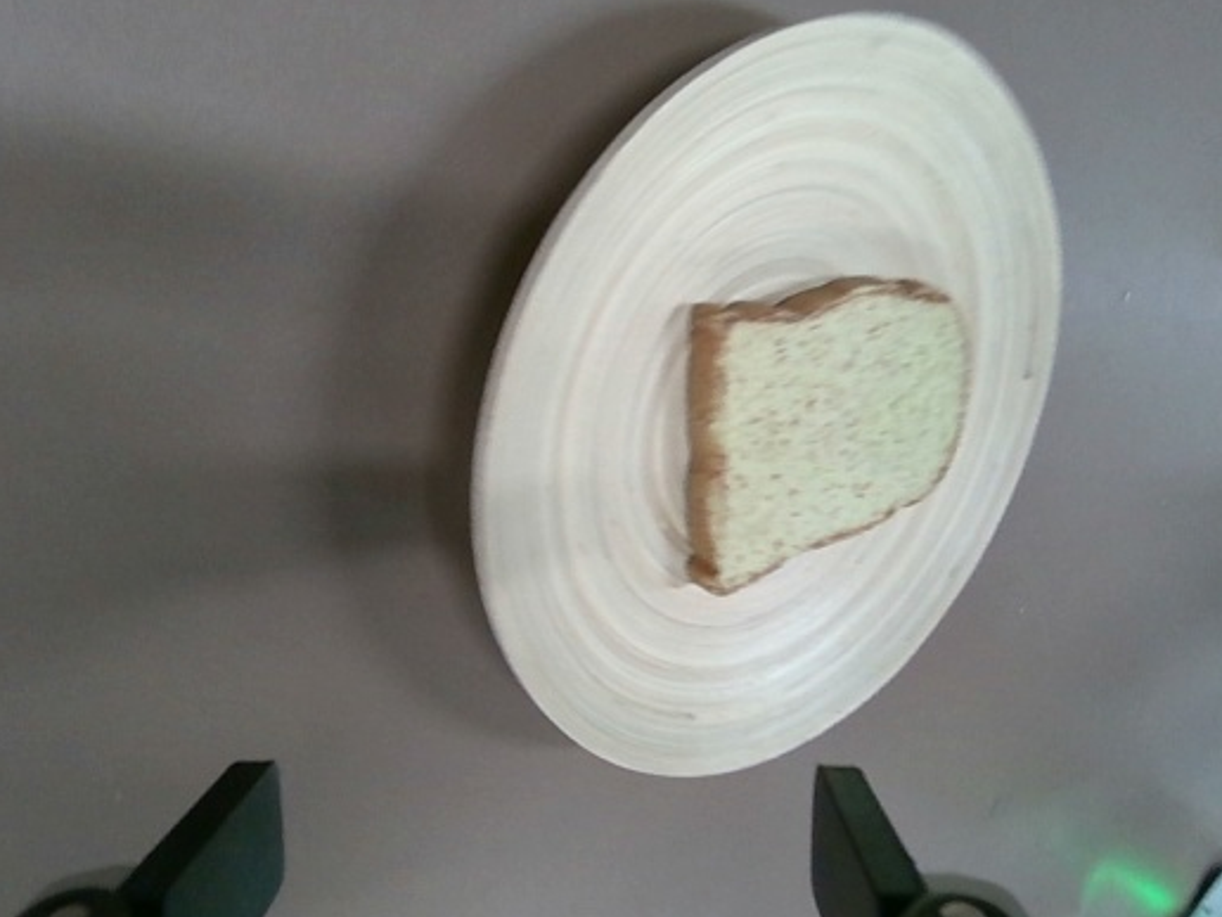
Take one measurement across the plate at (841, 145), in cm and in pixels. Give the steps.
Physical size ≈ 29.1 cm
Endpoints: (603, 758), (929, 23)
Size in pixels = √((929 - 603)² + (758 - 23)²) = 804 px
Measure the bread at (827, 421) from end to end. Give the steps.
Physical size ≈ 11.1 cm
Endpoints: (827, 283), (827, 543)
Size in pixels = 543 - 283 = 260 px
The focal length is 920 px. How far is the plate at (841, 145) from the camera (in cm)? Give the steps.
Distance = focal length · physical size / size in pixels = 920 · 29.1 / 804 = 33.3 cm
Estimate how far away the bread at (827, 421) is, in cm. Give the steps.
Distance = focal length · physical size / size in pixels = 920 · 11.1 / 260 = 39.3 cm
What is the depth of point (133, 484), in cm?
26.1
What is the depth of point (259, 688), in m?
0.304
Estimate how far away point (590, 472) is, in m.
0.328
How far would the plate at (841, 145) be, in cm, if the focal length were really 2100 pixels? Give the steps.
Distance = focal length · physical size / size in pixels = 2100 · 29.1 / 804 = 76.0 cm
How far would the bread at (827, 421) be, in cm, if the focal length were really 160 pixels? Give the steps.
Distance = focal length · physical size / size in pixels = 160 · 11.1 / 260 = 6.8 cm
